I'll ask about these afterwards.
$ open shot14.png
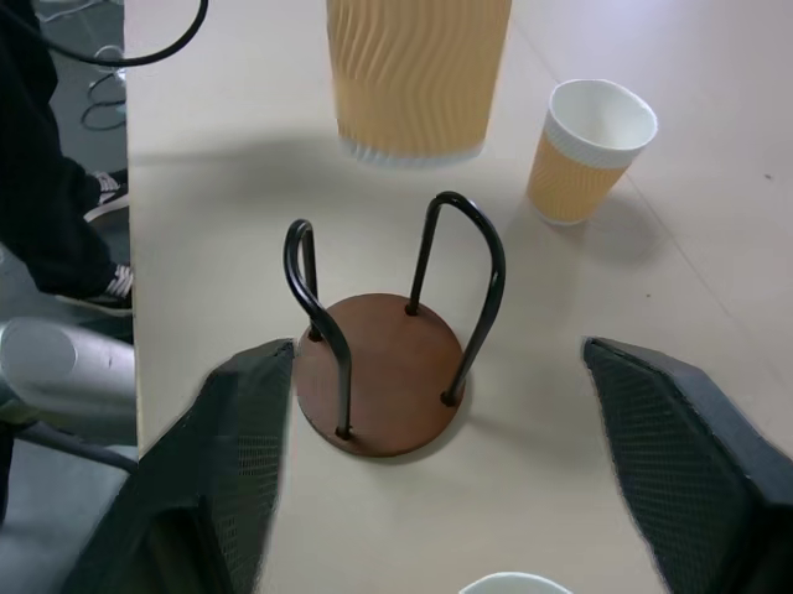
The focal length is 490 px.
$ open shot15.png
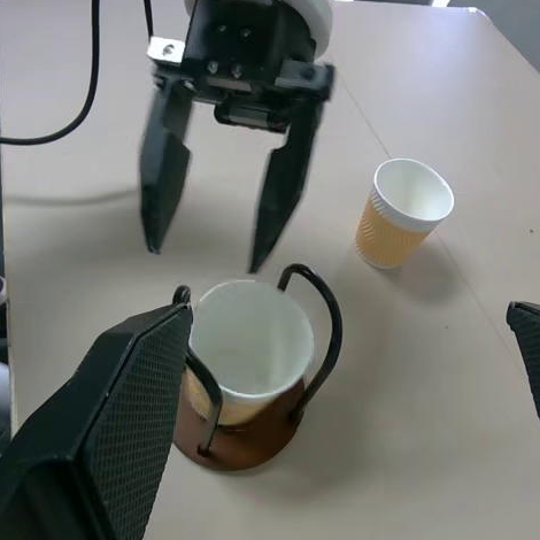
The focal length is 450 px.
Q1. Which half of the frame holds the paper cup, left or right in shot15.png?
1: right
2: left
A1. 1

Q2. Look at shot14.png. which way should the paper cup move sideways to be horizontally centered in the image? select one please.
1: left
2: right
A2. 1

